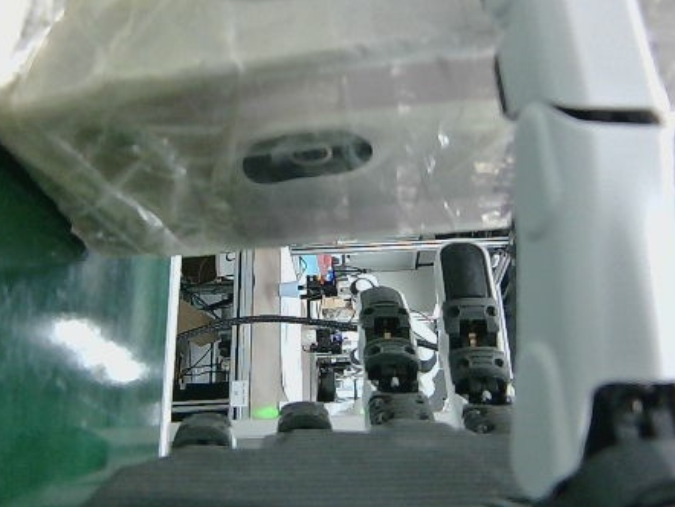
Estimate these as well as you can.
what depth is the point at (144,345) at approximately 9.9 inches
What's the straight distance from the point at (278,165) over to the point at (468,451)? approximately 2.7 inches
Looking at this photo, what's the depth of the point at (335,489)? approximately 3.3 inches
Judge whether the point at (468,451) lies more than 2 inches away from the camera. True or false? true
